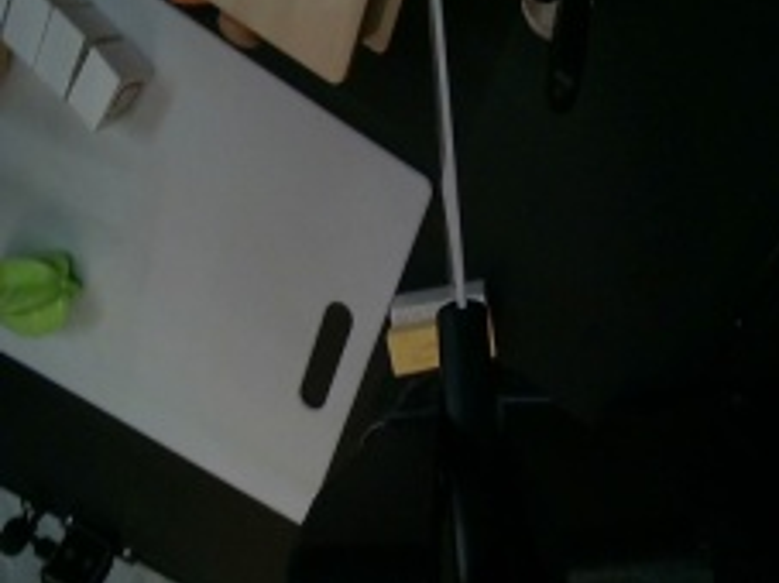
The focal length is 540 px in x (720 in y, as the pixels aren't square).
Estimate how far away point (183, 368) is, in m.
0.450
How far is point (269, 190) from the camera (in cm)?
39.2
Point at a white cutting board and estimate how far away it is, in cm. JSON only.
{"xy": [211, 231], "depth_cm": 40.6}
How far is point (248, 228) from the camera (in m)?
0.403
